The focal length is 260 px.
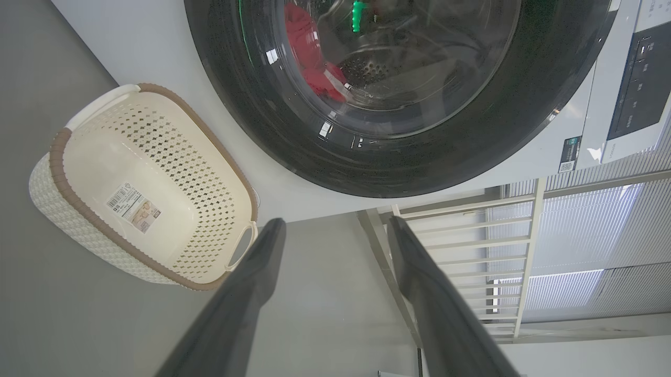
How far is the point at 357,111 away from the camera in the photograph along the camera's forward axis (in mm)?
436

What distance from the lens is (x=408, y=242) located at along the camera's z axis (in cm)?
8.2

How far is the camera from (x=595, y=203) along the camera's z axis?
4.772ft

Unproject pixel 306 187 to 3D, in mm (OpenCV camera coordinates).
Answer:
(-60, -27, 518)

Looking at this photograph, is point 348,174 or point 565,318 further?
point 565,318

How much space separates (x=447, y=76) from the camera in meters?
0.369

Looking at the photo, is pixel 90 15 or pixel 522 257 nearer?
pixel 90 15

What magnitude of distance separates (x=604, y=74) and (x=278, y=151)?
1.538 ft

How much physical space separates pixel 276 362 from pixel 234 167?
1.845 ft

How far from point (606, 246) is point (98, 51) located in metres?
2.666

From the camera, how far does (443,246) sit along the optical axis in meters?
1.892

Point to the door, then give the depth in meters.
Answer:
(420, 167), 0.405 meters

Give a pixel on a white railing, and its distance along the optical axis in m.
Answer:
[471,246], 1.820 m

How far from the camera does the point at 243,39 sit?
0.331 metres

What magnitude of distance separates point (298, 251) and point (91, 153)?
65.6cm

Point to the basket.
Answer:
(63, 172)

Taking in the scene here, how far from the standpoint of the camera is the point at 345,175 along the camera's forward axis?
1.412 ft

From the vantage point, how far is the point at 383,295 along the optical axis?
6.297 ft

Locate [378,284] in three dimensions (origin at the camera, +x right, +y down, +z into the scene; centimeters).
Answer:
(30.7, 60.8, 185.8)

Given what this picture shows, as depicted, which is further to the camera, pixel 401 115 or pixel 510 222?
pixel 510 222
